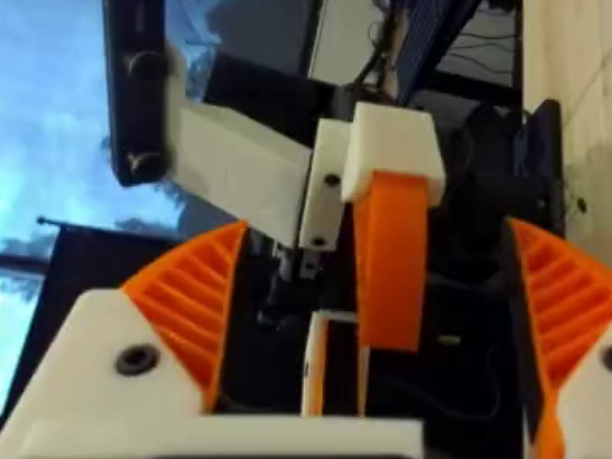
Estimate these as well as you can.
closest to lens, the point at (55, 97) or the point at (464, 159): The point at (464, 159).
the point at (164, 280) observed depth: 14.9 cm.
relative depth the point at (372, 213) wrt the point at (215, 380): 7.3 cm.
